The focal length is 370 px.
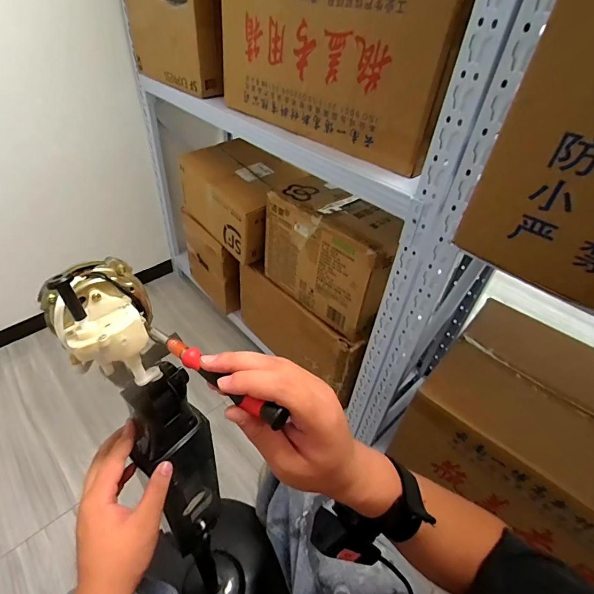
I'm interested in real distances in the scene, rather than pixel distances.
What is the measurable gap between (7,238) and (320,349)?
141.6 cm

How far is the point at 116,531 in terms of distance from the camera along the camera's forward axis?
313 mm

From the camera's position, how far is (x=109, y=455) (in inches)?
14.03

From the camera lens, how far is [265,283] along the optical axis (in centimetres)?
120.6

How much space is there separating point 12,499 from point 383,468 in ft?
4.155

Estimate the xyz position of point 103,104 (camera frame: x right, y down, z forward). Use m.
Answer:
(-0.821, -0.811, 1.485)

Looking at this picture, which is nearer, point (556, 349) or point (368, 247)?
point (368, 247)

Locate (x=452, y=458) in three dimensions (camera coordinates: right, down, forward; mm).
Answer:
(306, 322, 778)

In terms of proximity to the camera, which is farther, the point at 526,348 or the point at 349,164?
the point at 526,348

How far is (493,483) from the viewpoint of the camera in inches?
29.25

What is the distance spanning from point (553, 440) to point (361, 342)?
0.428 metres

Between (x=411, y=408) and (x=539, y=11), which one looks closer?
(x=539, y=11)

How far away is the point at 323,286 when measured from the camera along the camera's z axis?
988 millimetres

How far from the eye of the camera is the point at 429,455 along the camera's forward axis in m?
0.809

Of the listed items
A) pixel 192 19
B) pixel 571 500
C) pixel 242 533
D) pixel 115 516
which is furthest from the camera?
pixel 242 533

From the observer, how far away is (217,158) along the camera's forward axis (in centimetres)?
120.0

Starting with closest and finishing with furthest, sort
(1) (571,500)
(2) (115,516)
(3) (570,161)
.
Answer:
(2) (115,516), (3) (570,161), (1) (571,500)

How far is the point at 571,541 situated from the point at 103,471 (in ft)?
2.564

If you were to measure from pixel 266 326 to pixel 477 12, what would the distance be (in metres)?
0.991

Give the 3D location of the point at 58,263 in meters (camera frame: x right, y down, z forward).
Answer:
(-1.112, -0.159, 1.636)

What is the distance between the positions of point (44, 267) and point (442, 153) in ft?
5.634

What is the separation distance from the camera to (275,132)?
0.886 metres

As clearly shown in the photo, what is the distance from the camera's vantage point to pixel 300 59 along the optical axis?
75.4 centimetres
